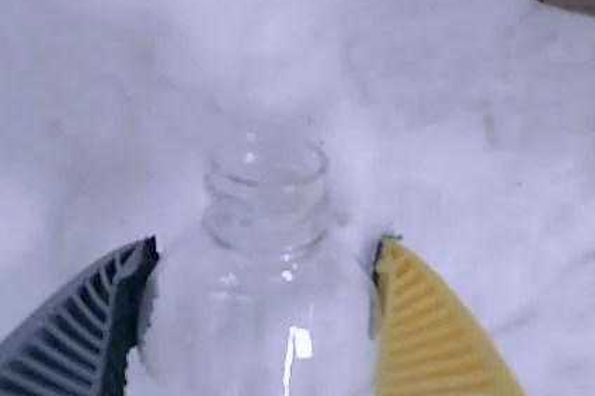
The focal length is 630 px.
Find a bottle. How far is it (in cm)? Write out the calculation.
Position in the image: (260, 313)
Endpoints: (142, 315), (376, 315)
Size in pixels = 376 - 142 = 234 px
Real size: about 4.3 cm
Depth = focal length * real size / size in pixels = 630 * 4.3 / 234 = 11.6 cm
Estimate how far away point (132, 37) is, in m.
0.132
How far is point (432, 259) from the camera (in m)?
0.148
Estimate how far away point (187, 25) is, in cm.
13.2
